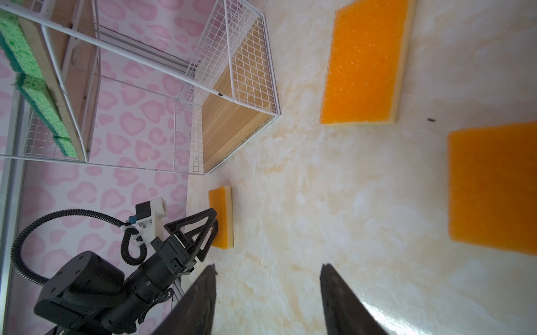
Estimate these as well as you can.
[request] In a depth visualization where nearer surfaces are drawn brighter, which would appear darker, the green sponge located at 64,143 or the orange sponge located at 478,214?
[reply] The green sponge.
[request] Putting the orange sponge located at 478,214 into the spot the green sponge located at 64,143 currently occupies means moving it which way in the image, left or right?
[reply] Left.
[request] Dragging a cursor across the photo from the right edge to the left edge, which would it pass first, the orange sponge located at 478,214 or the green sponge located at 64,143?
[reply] The orange sponge.
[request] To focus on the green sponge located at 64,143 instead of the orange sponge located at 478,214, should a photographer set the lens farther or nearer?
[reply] Farther.
